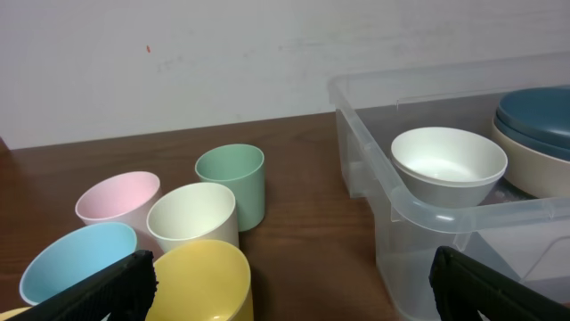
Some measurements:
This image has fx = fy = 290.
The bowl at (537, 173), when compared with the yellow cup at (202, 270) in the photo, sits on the right.
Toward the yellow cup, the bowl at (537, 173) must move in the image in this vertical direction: down.
